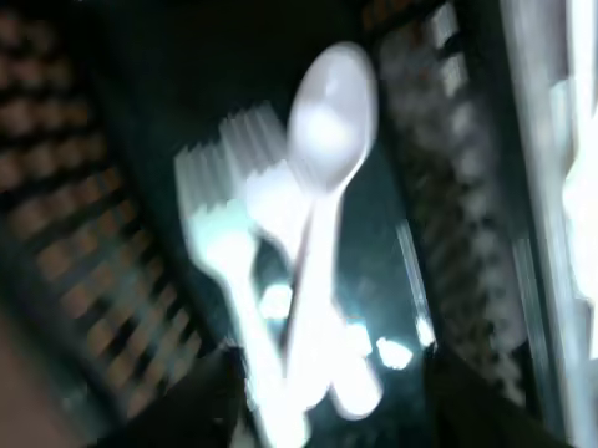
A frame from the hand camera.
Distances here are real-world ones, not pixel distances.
How much is the distance from the spot at pixel 482,173 to the spot at pixel 122,174? Round it. Spell it out.
thirteen centimetres

Camera distance of the spot at pixel 15,407? Round it. Spell it out.
twenty centimetres

how far past the spot at pixel 109,291 is the spot at pixel 122,174, depth-wise
Round it. Spell it out.
three centimetres

